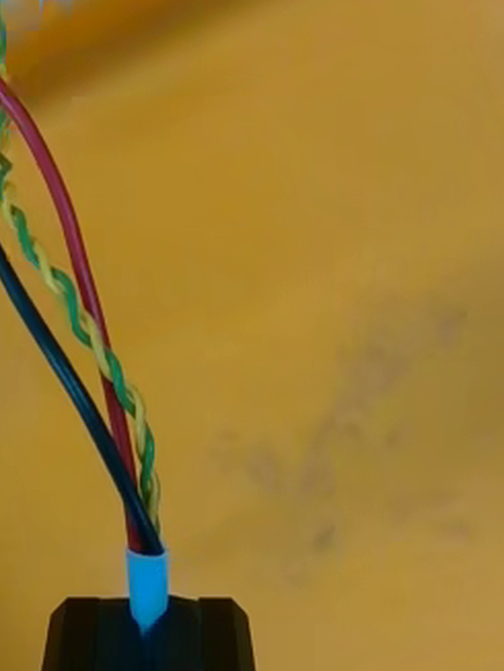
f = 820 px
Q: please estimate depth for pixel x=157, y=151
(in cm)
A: 20.3 cm
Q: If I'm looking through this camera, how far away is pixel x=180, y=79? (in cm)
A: 19.7 cm
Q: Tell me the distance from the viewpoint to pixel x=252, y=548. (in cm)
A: 24.8 cm
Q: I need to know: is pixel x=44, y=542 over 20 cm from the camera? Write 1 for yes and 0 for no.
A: 1
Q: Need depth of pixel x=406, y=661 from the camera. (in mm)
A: 267 mm
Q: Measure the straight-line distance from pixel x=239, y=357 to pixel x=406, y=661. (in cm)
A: 11.2 cm
